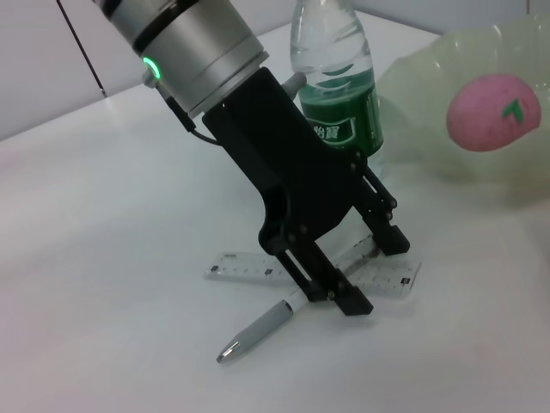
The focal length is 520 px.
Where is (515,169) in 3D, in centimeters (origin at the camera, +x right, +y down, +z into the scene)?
(16.5, -2.7, 36.9)

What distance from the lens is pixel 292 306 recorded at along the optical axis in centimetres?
33.5

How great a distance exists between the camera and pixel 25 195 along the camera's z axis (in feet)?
1.890

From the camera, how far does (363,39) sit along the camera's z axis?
1.240ft

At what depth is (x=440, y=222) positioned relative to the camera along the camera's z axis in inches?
14.79

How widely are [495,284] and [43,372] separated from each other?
0.985 ft

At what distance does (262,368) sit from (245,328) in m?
0.030

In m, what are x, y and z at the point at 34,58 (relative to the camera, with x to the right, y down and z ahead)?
(-0.328, -0.199, 0.700)

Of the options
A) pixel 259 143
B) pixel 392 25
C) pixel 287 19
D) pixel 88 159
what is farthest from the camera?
pixel 287 19

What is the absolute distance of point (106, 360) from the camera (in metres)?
0.350

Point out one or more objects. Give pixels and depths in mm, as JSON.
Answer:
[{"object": "bottle", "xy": [337, 103], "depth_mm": 381}, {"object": "pink peach", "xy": [490, 113], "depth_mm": 383}, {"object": "pen", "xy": [262, 327], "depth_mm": 328}, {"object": "ruler", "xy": [242, 268], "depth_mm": 389}, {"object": "green fruit plate", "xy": [421, 95], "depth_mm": 469}]

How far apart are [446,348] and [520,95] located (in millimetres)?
202

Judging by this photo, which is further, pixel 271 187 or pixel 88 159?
pixel 88 159

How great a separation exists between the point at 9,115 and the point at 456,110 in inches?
23.58

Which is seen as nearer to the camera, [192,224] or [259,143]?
[259,143]

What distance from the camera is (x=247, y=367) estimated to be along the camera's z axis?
31.6 centimetres

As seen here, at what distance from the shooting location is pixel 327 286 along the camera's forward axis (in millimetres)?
293

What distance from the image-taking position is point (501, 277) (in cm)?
32.3
